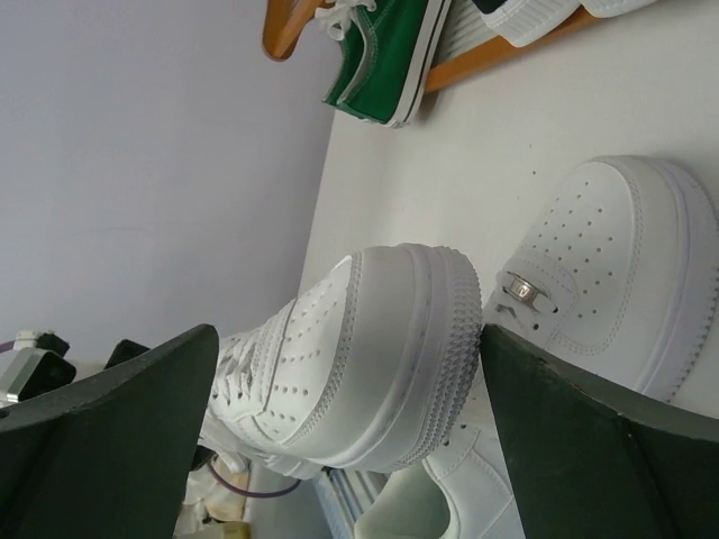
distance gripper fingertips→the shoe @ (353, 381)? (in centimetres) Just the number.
1.6
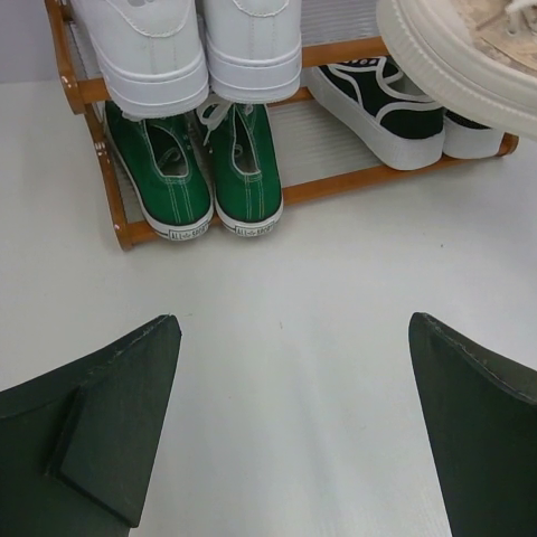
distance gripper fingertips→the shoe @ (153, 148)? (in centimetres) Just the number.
32.6
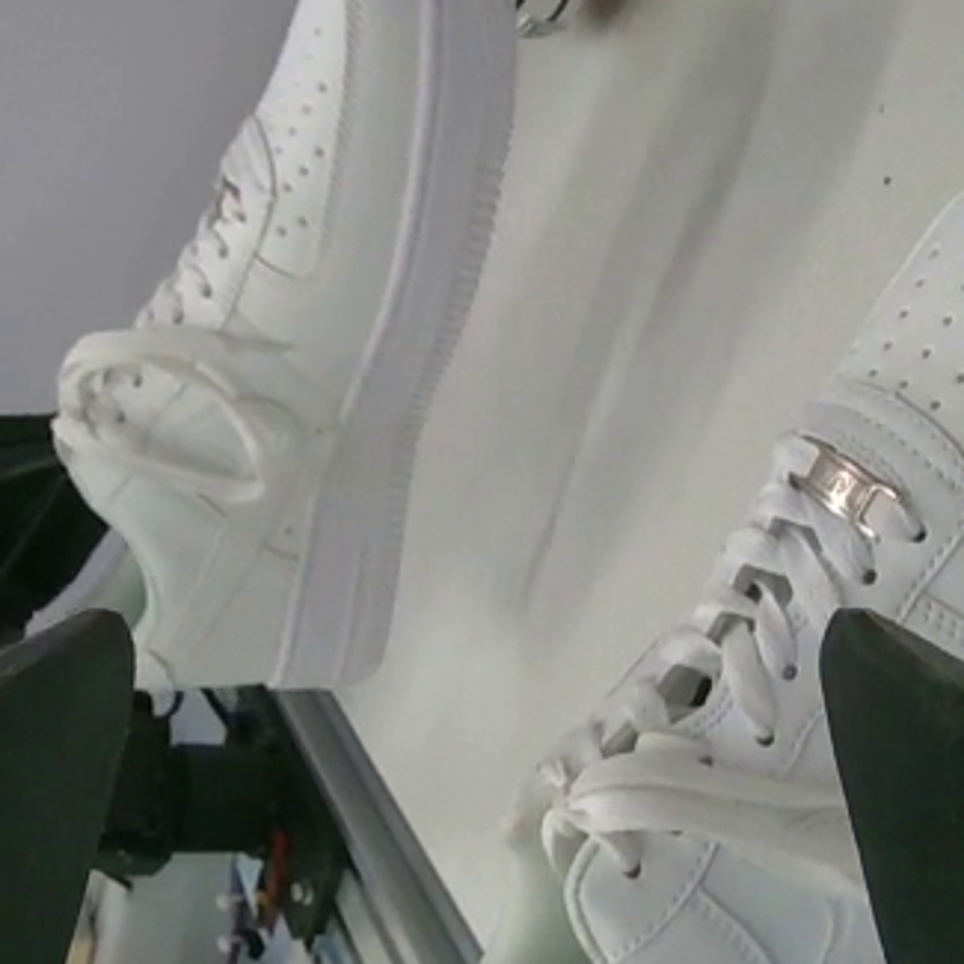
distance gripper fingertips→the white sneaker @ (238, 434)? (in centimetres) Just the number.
22.2
